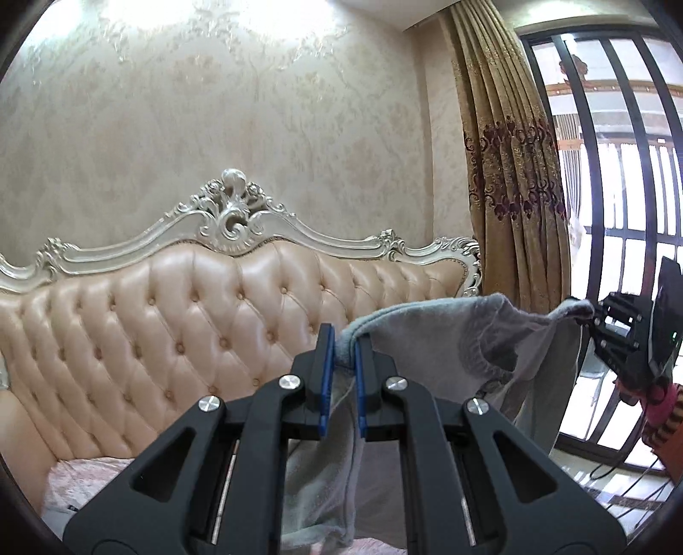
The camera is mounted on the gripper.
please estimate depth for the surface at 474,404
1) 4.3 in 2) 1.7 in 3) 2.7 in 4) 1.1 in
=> 3
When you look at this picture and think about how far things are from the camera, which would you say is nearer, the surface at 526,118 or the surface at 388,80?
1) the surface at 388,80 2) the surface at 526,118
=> 2
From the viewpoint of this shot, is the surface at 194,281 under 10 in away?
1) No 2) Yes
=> 1
